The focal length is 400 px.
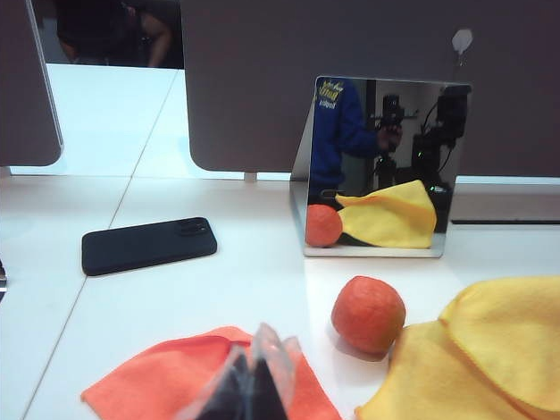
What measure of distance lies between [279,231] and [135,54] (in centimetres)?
318.2

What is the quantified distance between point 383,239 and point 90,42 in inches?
123.83

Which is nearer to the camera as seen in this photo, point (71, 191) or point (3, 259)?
point (3, 259)

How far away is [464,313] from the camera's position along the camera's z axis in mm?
362

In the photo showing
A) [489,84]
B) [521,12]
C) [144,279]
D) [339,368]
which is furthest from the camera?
[489,84]

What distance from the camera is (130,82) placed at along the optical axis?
3.754 ft

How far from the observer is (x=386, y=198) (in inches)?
20.96

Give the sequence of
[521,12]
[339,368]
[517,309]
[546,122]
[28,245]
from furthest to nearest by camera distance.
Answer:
[546,122] > [521,12] > [28,245] > [339,368] > [517,309]

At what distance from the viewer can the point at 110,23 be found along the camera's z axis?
297.9cm

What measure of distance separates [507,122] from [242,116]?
1.501ft

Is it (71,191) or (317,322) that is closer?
(317,322)

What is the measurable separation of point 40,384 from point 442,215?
489 mm

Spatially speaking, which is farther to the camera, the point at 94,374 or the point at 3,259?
the point at 3,259

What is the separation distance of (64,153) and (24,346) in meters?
0.45

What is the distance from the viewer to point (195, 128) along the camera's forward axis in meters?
0.65

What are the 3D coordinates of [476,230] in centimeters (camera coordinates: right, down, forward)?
(30.6, 3.1, 62.8)

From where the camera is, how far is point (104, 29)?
2982 mm

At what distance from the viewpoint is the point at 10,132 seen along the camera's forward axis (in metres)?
0.63

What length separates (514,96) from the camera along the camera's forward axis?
2.204 ft

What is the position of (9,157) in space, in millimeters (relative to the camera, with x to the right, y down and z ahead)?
(-424, -82, 648)

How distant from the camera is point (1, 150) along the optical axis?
0.64 meters

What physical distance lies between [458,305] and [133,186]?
517mm

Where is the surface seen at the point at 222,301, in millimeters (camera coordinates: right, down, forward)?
(-65, 105, 464)
